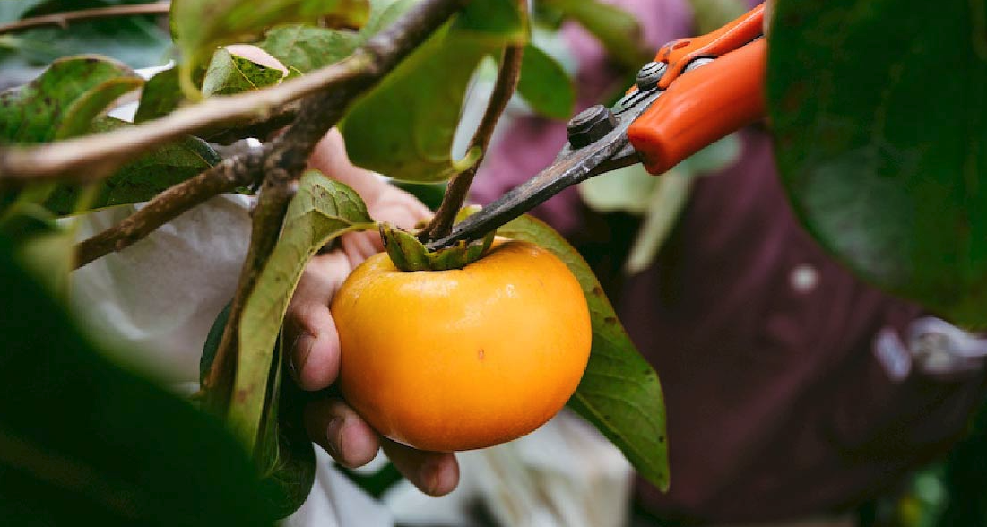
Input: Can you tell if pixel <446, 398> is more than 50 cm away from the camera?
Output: Nope.
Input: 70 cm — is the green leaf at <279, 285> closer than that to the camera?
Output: Yep.
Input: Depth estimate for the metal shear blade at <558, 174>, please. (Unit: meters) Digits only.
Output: 0.335
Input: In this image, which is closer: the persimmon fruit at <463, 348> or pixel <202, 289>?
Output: persimmon fruit at <463, 348>
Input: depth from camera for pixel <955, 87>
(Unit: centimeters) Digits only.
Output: 24.9
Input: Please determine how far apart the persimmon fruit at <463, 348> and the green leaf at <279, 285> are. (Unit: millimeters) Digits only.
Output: 62
